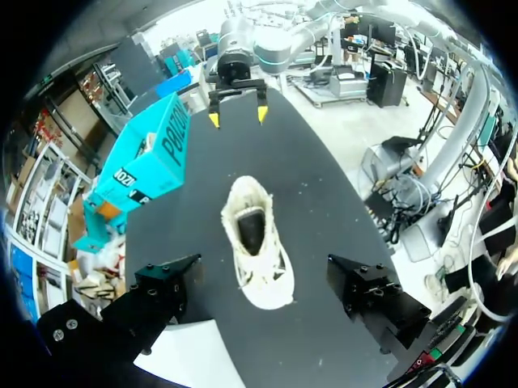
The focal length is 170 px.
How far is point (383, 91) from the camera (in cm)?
137.4
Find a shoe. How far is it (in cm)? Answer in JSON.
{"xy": [265, 276], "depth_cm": 24.2}
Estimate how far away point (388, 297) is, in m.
0.052
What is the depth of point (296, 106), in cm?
175.2
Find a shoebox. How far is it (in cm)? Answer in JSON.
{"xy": [137, 175], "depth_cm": 36.2}
